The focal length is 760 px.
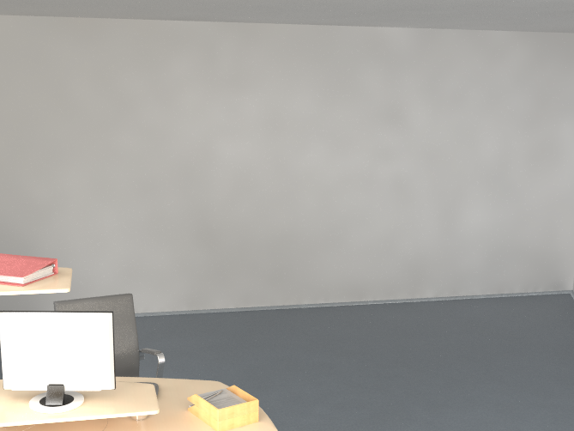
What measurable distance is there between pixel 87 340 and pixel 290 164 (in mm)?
4903

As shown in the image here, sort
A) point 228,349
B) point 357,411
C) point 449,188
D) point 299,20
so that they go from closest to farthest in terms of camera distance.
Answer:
1. point 357,411
2. point 228,349
3. point 299,20
4. point 449,188

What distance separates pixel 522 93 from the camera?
8.62 m

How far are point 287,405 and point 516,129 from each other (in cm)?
463

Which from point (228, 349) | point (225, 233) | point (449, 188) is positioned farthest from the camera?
point (449, 188)

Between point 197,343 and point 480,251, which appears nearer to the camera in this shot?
point 197,343

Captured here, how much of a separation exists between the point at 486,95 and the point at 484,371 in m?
3.38

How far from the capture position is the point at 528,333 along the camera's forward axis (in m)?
7.54

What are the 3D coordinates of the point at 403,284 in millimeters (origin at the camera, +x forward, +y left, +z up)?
(8630, -1323, -785)

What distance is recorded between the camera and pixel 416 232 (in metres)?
8.56

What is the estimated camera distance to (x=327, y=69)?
8027 millimetres

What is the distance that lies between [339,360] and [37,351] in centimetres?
370

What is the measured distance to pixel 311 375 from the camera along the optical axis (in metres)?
6.29

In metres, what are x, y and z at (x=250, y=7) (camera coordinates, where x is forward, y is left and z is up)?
(6.38, 0.31, 1.71)

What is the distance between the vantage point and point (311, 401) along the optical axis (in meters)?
5.75

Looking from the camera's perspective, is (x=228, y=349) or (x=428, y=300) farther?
(x=428, y=300)

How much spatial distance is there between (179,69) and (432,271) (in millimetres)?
3597

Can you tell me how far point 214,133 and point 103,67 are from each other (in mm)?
1266

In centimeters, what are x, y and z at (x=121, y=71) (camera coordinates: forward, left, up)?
(752, 162, 141)

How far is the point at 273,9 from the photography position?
21.5 feet

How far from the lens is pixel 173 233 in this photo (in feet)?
25.9

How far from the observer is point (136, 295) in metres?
7.90

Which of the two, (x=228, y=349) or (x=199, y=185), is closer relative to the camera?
(x=228, y=349)
